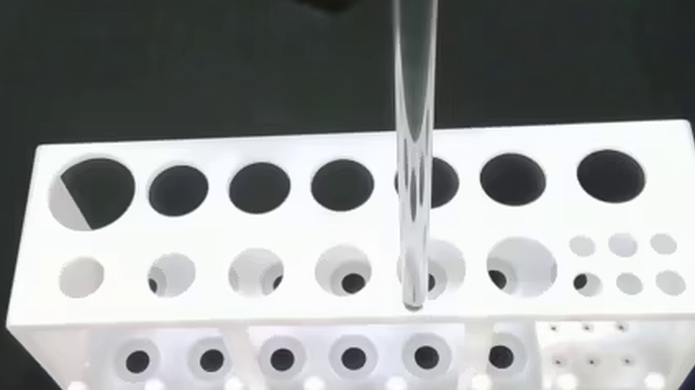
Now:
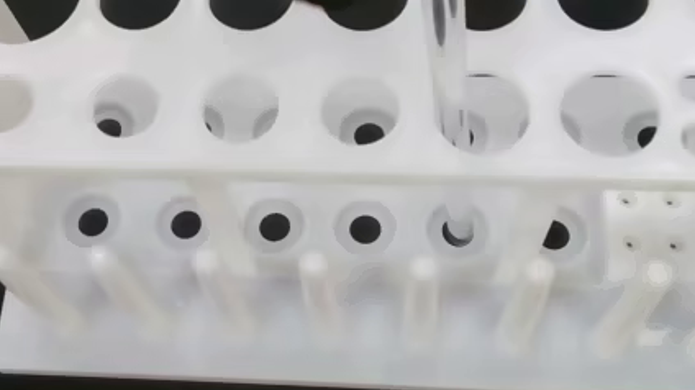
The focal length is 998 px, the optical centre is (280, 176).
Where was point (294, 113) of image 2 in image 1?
[296, 273]
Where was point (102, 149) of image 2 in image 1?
[156, 306]
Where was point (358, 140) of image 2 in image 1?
[345, 290]
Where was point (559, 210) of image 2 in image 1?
[504, 337]
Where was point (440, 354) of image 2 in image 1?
out of view
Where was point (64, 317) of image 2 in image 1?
out of view
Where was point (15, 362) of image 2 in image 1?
out of view
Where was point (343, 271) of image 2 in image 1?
out of view
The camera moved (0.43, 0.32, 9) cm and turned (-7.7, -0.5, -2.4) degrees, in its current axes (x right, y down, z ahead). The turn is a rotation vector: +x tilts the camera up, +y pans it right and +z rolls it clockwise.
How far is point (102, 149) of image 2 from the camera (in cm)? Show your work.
Match in image 1: (156, 306)
Lens distortion: small
Without the rotation = (156, 306) rotated by (7.7, 0.5, 2.4) degrees = (163, 166)
Shift in x = 163 - 102 = 61 px
Pixels from centre = 163 - 280 = -117 px
Depth = (focal length * move right - pixels from centre * move ahead) / shift = (998 * 0.43 - (-117) * 9) / 61 = (429.14 - (-1053)) / 61 = 1482.14 / 61 = 24.3 cm
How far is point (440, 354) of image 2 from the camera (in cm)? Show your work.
Match in image 1: out of view, so can't triangulate
Estimated depth: about 29.6 cm
